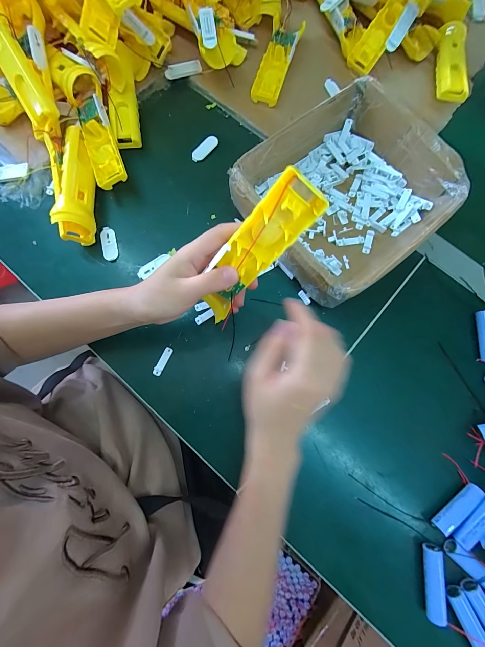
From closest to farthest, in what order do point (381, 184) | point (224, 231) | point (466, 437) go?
point (224, 231) → point (466, 437) → point (381, 184)

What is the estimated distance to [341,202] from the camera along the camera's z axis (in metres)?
0.381

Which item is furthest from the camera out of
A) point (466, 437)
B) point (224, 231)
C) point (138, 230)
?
point (138, 230)

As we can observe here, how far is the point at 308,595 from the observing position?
782 mm

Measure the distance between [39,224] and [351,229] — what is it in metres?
0.438

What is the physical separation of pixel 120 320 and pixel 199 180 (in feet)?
0.883

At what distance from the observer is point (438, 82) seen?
42.2 centimetres

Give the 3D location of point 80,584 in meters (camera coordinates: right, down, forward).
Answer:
(-0.116, 0.186, 0.193)

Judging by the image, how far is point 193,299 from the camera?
249mm

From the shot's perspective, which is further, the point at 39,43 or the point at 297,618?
the point at 297,618

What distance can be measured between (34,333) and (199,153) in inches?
13.20

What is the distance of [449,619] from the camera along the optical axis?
0.285 meters

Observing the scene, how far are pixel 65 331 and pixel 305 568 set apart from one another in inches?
37.77

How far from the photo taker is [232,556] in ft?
0.826

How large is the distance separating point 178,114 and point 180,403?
17.78 inches

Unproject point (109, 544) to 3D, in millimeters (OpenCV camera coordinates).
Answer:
(-115, 191, 234)

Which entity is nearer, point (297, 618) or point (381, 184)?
point (381, 184)

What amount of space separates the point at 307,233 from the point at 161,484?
0.383 meters

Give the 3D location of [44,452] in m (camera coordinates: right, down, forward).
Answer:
(-0.176, 0.115, 0.240)

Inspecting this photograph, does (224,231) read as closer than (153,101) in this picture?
Yes

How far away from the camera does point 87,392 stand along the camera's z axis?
390mm

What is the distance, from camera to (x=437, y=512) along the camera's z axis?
0.305m

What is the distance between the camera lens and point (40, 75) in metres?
0.369
